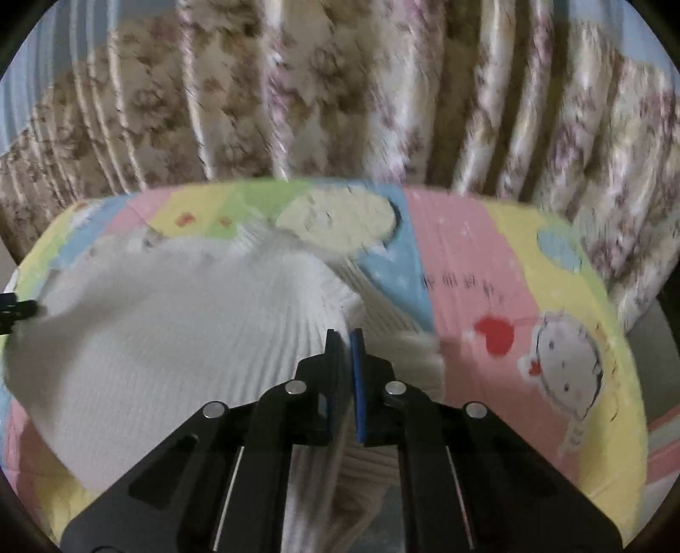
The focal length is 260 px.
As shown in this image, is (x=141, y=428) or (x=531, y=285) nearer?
(x=141, y=428)

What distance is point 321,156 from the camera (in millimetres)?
489

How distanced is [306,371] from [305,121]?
1.461 ft

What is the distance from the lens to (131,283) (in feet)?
0.661

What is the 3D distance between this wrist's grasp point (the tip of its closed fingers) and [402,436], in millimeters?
72

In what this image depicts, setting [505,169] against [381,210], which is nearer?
[381,210]

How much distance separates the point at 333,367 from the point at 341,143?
20.25 inches

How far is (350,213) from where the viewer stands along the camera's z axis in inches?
11.25

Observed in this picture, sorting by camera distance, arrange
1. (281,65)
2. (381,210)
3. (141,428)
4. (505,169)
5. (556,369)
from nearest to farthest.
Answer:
(141,428)
(556,369)
(381,210)
(281,65)
(505,169)

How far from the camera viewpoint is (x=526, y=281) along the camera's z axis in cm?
21.6

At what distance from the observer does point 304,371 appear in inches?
3.43

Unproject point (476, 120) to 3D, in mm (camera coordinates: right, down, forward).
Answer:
(241, -269, 363)

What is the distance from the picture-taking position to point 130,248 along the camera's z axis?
240mm

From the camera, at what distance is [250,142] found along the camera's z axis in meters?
0.539

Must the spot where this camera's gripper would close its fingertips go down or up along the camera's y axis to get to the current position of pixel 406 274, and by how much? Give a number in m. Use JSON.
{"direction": "up", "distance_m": 0.035}

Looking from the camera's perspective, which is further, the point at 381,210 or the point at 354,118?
the point at 354,118

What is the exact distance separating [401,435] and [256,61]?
2.059ft

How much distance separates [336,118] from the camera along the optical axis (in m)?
0.460

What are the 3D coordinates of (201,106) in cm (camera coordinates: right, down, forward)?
(-29.1, -34.7, 41.1)

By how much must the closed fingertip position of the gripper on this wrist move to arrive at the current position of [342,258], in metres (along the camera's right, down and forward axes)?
(0.001, -0.048, 0.103)

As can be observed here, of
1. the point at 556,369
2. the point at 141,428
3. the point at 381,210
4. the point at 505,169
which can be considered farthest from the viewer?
the point at 505,169

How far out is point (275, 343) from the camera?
143 mm

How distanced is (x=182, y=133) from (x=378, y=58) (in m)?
0.504

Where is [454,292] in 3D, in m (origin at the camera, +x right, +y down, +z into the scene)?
(0.096, 0.017, 0.207)

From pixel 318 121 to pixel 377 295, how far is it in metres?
0.380

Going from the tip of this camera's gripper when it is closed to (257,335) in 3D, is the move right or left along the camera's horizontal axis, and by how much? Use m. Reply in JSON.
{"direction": "left", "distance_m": 0.051}

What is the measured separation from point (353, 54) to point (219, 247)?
0.432 m
